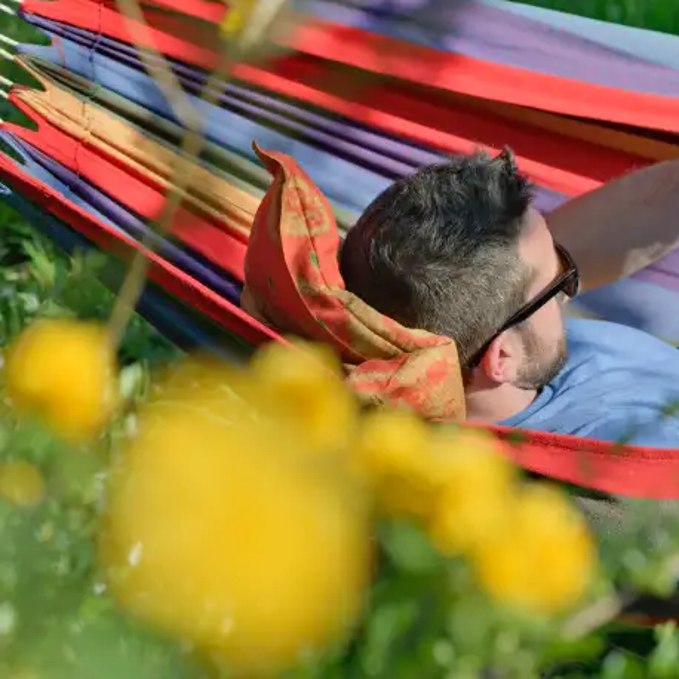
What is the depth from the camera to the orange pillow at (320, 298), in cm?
349.3
